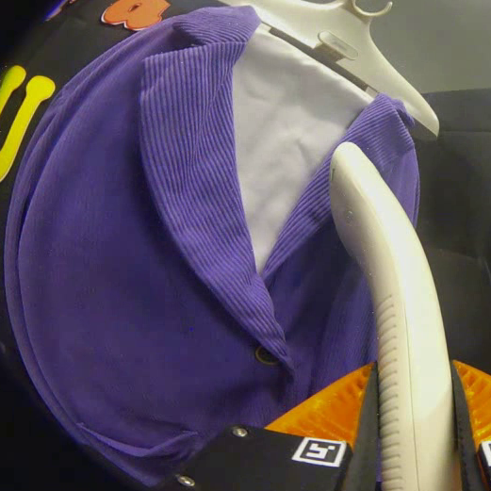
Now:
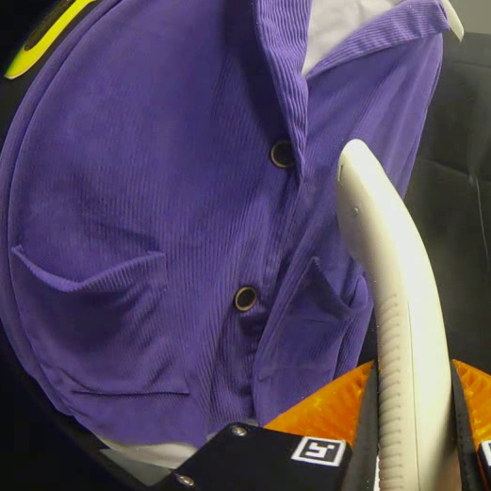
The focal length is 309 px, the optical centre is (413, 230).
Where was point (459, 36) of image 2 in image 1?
[435, 131]
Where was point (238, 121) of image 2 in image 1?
[209, 340]
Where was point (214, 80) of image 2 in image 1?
[165, 306]
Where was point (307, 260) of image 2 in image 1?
hidden
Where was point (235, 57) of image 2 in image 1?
[174, 277]
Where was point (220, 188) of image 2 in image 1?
[219, 396]
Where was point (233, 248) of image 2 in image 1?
hidden
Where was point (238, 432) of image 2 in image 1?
on the gripper
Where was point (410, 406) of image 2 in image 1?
on the gripper
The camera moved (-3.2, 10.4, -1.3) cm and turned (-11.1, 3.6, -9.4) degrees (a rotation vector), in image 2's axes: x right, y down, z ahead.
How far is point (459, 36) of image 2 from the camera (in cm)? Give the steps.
Same point in image 1: (435, 131)
Lens distortion: too large to triangulate
Estimated depth ≈ 35.2 cm
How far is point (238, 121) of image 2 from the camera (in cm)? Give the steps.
Same point in image 1: (209, 340)
Lens distortion: too large to triangulate
Estimated depth ≈ 15.9 cm
